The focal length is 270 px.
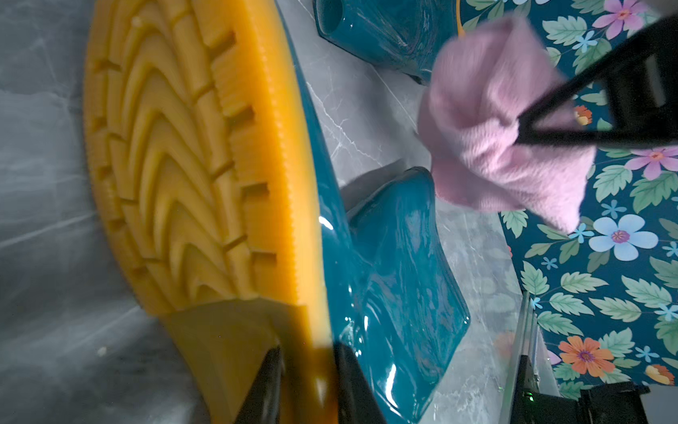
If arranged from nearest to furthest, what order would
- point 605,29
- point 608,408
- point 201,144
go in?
point 201,144, point 608,408, point 605,29

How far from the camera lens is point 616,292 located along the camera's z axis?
577mm

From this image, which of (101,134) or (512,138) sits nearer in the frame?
(101,134)

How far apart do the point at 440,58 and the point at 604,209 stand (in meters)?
0.550

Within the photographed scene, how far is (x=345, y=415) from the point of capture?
2.54 inches

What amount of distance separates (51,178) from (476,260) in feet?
1.399

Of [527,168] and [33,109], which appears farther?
[527,168]

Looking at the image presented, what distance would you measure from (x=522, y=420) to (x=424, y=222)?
34.7cm

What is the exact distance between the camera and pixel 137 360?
8.8 centimetres

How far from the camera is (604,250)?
0.569 m

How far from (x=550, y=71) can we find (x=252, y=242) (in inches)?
9.12

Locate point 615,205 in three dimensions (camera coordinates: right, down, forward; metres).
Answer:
(0.508, -0.012, 0.544)

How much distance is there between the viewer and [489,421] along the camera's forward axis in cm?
31.9

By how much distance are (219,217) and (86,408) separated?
7.5 centimetres

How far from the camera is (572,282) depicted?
610 millimetres

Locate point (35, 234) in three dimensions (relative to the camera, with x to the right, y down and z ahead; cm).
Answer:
(-9.3, 0.6, 7.4)

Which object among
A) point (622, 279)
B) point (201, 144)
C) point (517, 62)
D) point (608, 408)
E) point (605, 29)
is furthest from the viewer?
point (622, 279)

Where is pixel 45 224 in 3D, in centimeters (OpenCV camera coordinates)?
(-9.2, 0.4, 7.6)

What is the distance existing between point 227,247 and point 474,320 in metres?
0.351

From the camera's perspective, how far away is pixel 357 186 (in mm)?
201

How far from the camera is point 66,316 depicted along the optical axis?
0.252 feet

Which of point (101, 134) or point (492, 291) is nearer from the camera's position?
point (101, 134)

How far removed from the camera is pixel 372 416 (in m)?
0.063
